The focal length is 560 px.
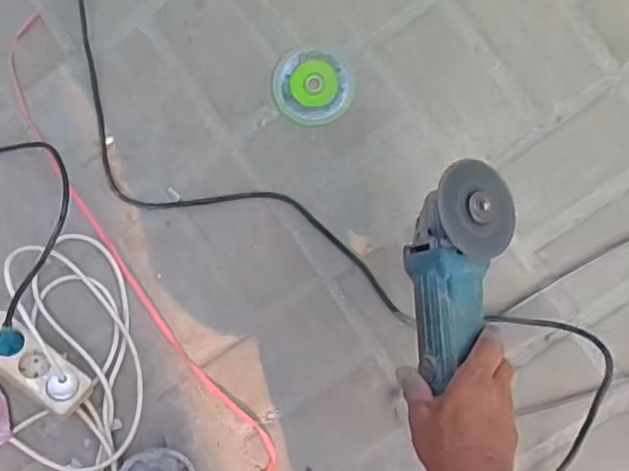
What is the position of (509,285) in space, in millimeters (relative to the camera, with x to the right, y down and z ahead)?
(234, 61, 694)

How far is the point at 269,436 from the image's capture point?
717 mm

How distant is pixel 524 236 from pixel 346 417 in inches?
12.33

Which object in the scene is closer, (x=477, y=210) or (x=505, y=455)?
(x=505, y=455)

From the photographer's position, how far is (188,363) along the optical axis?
2.375 feet

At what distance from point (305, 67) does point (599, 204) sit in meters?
0.396

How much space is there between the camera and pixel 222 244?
0.727 metres

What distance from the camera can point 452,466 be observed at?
451 mm

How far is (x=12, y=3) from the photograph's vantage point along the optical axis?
2.415ft

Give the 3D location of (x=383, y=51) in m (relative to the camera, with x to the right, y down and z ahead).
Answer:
(0.086, -0.233, 0.714)

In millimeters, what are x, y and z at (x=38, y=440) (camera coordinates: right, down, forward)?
(-369, 275, 727)

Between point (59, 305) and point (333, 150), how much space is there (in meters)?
0.415

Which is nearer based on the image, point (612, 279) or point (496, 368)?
point (496, 368)

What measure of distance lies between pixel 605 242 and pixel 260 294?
0.426m

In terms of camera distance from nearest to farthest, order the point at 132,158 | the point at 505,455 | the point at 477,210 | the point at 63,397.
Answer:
the point at 505,455 → the point at 477,210 → the point at 63,397 → the point at 132,158

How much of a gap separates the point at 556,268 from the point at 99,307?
0.577 metres

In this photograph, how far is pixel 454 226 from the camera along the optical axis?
0.522 metres

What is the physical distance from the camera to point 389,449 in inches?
27.38

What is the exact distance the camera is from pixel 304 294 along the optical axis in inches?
28.43

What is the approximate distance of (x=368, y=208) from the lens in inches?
28.18

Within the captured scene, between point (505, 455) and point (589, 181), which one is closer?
point (505, 455)

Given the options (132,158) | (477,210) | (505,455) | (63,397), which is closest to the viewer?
(505,455)

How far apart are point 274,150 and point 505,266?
319 millimetres
